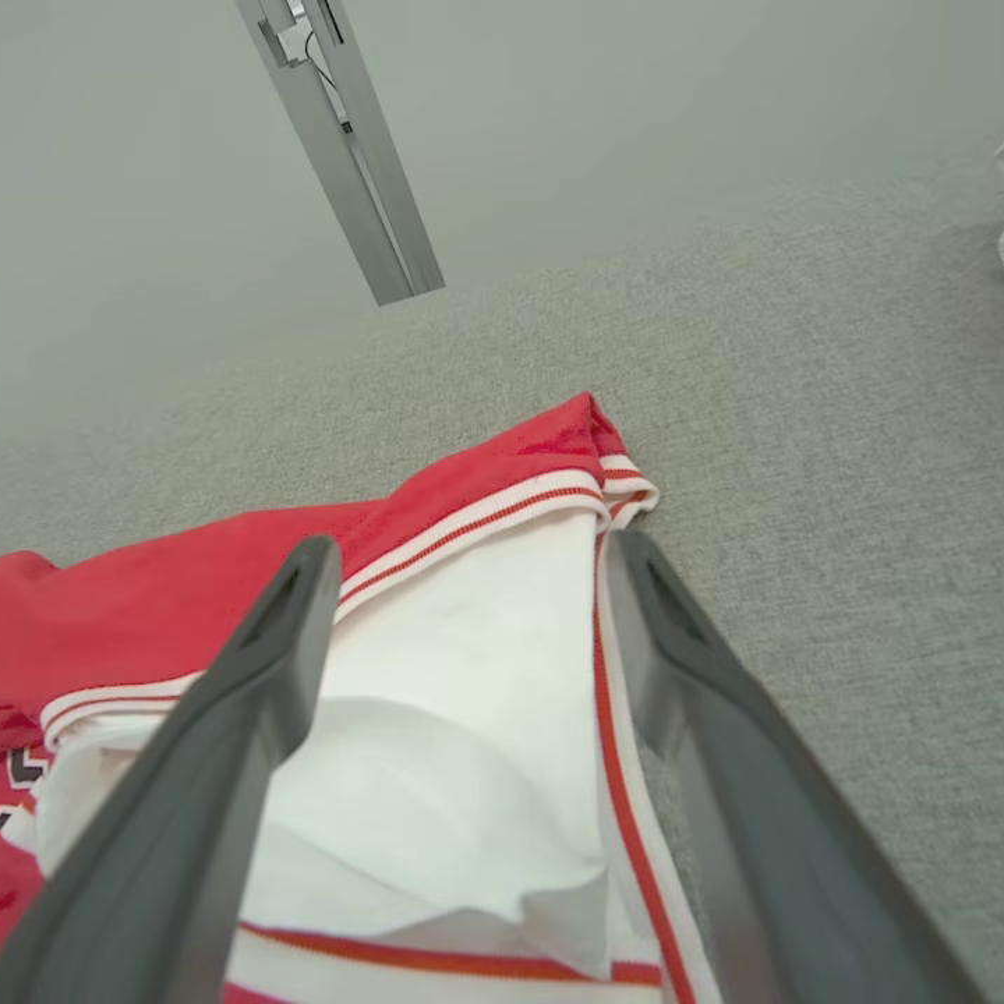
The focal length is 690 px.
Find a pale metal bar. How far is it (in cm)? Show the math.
Position in the image: (332, 138)
Edge pixels: (308, 158), (386, 123)
Size in pixels = √((386 − 308)² + (158 − 123)²) = 85 px
Real size ≈ 7.7 cm
Distance from the camera = focal length × real size ÷ size in pixels = 690 × 7.7 ÷ 85 = 62.5 cm
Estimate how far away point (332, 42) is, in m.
0.559
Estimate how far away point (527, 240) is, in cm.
65.6
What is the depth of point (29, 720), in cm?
20.3
